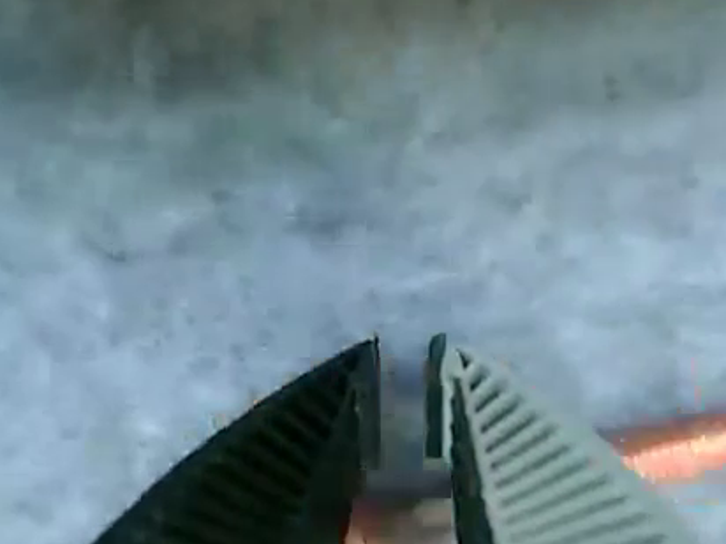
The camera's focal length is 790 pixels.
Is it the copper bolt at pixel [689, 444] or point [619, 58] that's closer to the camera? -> Point [619, 58]
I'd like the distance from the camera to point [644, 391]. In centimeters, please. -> 11.5 centimeters
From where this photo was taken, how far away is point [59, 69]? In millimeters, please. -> 98 millimeters
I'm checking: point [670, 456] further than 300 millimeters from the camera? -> No
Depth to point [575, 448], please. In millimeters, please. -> 95 millimeters
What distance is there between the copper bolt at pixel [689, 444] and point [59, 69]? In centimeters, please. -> 10.1 centimeters
